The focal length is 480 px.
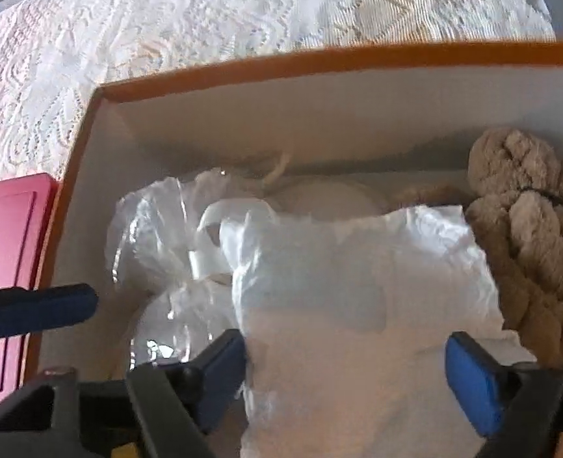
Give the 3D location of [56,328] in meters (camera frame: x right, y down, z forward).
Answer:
(-0.095, 0.040, 0.185)

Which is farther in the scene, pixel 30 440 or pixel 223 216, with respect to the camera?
pixel 223 216

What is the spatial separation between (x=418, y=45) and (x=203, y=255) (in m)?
0.121

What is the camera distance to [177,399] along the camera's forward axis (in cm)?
8.1

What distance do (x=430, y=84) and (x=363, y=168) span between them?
76 mm

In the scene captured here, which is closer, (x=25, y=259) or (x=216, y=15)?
(x=25, y=259)

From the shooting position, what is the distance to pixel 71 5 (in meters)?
0.489

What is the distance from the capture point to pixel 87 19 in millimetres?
463

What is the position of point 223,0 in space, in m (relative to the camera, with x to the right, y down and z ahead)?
(-0.057, -0.204, 0.404)

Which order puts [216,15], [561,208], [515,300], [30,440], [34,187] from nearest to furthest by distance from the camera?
[30,440]
[515,300]
[561,208]
[34,187]
[216,15]

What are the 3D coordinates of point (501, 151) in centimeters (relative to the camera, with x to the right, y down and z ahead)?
(10.7, -3.8, 22.0)

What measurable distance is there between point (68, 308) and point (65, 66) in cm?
34.0

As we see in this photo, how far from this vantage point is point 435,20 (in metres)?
0.329

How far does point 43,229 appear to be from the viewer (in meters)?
0.206

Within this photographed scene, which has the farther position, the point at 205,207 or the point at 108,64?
the point at 108,64

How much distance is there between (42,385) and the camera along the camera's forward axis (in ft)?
0.273

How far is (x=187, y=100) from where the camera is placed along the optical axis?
8.91 inches

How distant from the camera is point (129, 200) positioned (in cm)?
21.8

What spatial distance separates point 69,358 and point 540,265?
210 mm

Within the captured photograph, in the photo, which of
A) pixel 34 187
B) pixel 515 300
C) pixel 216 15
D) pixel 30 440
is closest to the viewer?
pixel 30 440

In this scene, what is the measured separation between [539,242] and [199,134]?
17.3 cm

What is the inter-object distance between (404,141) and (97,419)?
20.3cm

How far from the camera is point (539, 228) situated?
17.8cm
